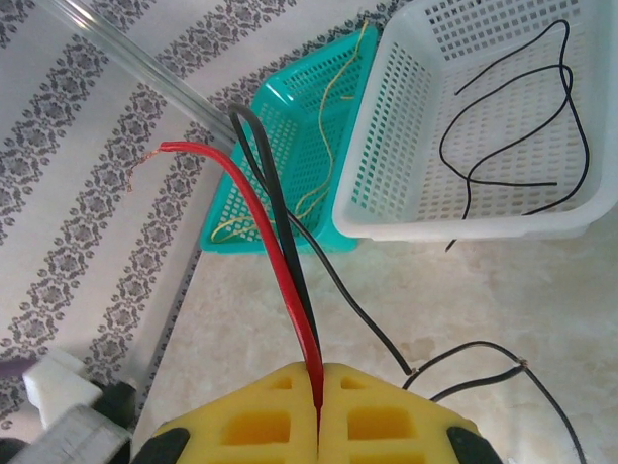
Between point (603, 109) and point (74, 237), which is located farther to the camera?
point (74, 237)

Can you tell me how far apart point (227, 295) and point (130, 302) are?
23.3cm

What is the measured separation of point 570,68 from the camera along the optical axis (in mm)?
441

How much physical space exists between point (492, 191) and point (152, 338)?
695 mm

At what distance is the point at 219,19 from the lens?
0.69 m

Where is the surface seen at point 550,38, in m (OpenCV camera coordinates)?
(0.294, -0.234, 0.477)

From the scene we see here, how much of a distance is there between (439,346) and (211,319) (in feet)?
1.38

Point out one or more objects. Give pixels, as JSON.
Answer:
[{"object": "black cable", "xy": [279, 226]}]

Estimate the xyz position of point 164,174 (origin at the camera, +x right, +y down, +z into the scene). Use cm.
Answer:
(-31.1, -12.4, 85.6)

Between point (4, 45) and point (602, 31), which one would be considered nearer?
point (602, 31)

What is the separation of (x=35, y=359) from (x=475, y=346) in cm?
69.1

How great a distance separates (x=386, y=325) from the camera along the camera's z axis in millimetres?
462

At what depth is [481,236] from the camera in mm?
325

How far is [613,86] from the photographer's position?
0.30 meters

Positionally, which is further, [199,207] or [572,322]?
[199,207]

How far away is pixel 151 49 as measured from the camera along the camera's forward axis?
0.79 metres

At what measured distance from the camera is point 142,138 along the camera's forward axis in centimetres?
82.5

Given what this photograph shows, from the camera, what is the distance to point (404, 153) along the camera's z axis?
516 mm
